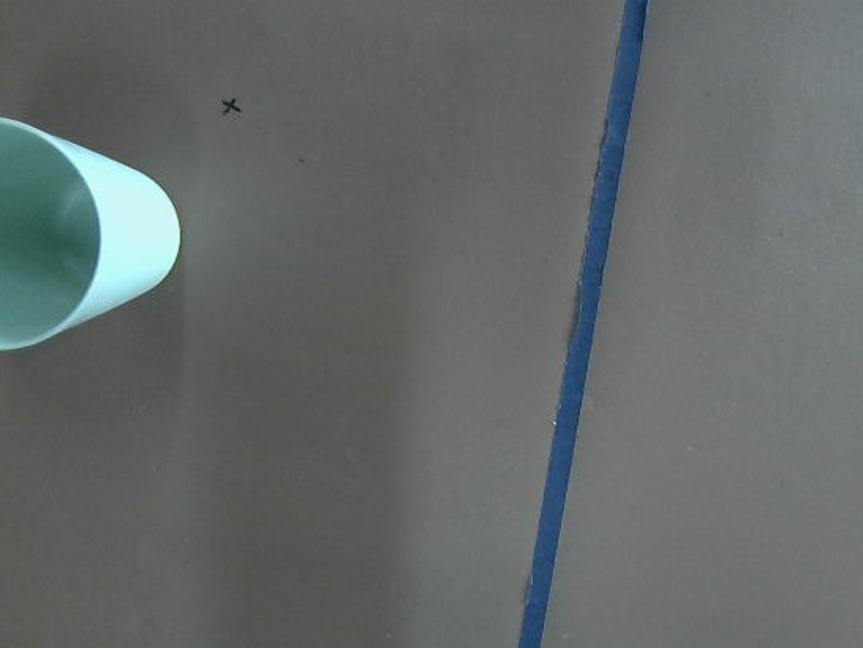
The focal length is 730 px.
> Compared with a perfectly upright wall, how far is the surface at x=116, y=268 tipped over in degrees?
approximately 7°
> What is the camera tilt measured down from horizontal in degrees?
approximately 81°
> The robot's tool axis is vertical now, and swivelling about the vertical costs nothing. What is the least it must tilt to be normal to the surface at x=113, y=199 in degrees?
approximately 83°
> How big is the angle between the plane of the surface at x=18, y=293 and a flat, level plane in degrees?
approximately 86°
